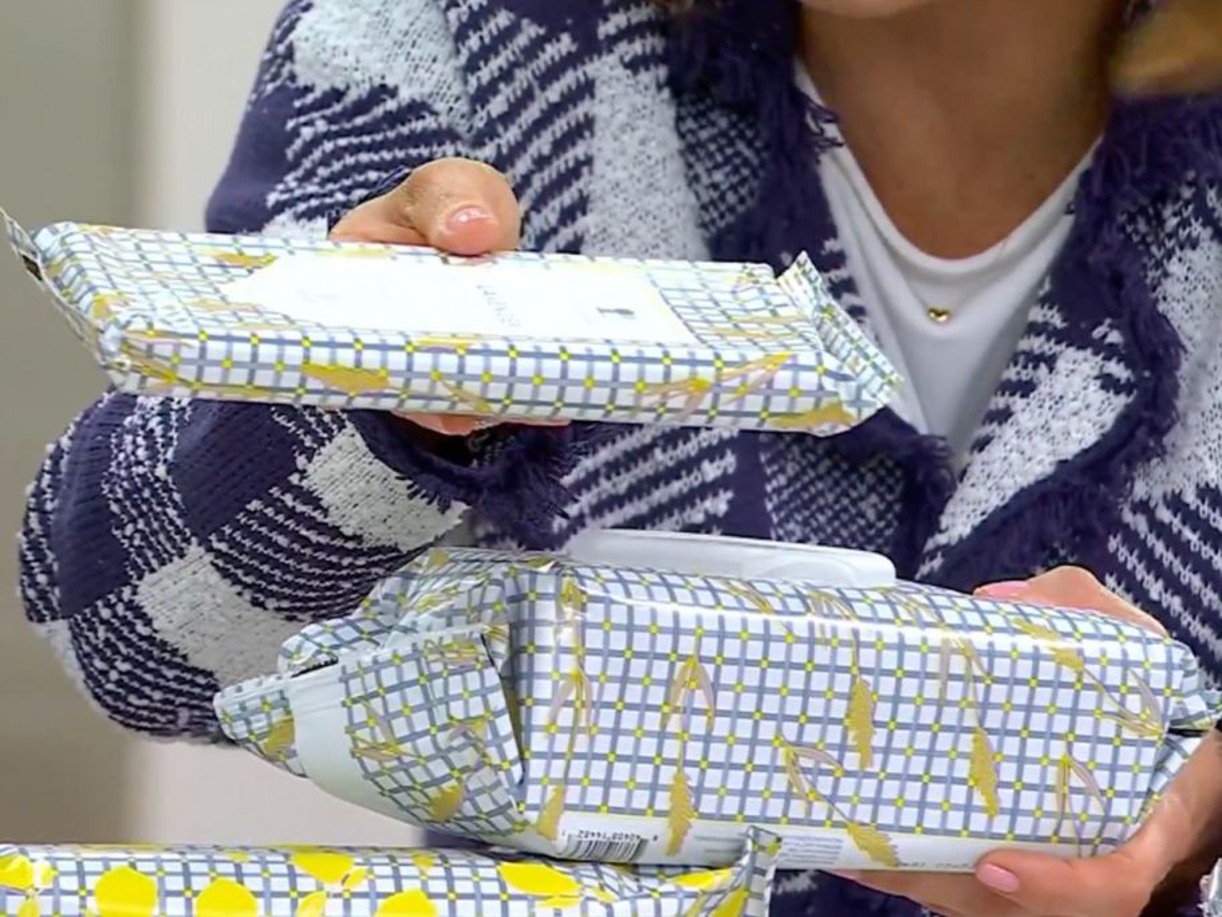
So how far away from us is the white label seen at 466,299 in this picture? Use mm.
781 mm
Need the closer of the white plastic lid seen at 733,558 and the spot at pixel 894,483 to the camera.
the white plastic lid seen at 733,558
Distance, the barcode seen at 603,847 to the white label seen at 466,299? Use mm.
164 mm
camera to the barcode seen at 603,847 distance pls
Use mm.
795 mm
